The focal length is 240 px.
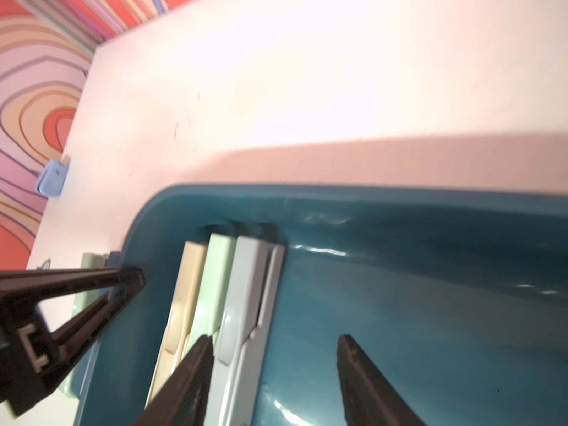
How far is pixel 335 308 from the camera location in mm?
174

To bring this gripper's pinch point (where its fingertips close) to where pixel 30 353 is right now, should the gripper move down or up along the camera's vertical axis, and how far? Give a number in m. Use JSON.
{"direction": "down", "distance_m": 0.025}

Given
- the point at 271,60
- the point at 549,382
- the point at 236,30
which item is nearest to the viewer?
the point at 549,382

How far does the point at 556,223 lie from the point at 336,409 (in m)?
0.151

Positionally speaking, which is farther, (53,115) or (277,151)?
(53,115)

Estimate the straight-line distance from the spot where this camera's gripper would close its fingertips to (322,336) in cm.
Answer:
9.0

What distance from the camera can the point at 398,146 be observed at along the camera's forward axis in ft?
0.589

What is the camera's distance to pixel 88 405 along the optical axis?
16.3 centimetres

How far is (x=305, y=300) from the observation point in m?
0.183

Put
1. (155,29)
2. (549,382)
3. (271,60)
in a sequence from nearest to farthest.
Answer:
(549,382), (271,60), (155,29)

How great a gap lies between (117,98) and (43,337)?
1.255ft

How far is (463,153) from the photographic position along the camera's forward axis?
0.531 feet

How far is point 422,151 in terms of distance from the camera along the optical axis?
0.172 metres

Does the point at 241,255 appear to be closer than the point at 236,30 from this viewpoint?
Yes

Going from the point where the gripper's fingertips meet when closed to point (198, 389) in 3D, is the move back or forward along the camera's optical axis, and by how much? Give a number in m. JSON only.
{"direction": "back", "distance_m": 0.019}

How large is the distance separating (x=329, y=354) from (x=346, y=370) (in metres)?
0.088

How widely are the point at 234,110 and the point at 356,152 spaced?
0.483 feet

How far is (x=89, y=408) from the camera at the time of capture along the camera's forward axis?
0.538ft

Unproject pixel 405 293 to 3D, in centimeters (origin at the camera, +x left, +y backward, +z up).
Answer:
(-7.9, -15.9, -4.9)

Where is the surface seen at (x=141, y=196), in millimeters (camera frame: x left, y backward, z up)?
(181, -297, 19)

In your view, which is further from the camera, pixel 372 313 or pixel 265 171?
pixel 265 171

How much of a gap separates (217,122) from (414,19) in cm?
20.3

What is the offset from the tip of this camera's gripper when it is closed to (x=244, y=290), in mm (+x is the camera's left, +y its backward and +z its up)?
(26, -75, -1)

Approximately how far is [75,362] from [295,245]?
6.46 inches

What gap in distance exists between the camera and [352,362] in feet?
0.276

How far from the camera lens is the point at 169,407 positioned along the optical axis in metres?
0.059

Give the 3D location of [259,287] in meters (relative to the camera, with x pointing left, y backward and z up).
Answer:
(0.019, -0.176, -0.052)
